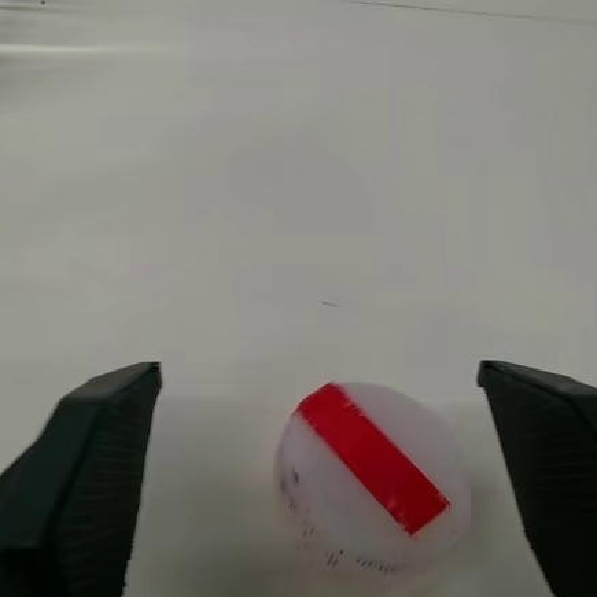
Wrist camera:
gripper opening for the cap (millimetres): 33
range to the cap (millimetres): 91
